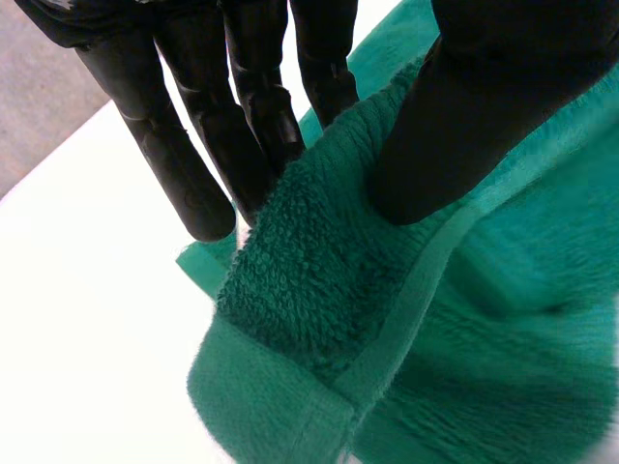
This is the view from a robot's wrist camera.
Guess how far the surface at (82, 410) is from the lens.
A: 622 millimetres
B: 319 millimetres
B
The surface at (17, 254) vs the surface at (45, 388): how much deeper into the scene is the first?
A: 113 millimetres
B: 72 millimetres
A
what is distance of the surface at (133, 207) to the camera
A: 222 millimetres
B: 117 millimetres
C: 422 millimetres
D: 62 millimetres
C
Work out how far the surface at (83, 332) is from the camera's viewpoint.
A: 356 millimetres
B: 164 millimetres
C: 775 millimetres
A
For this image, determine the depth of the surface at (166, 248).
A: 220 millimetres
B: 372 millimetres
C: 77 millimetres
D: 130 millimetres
B
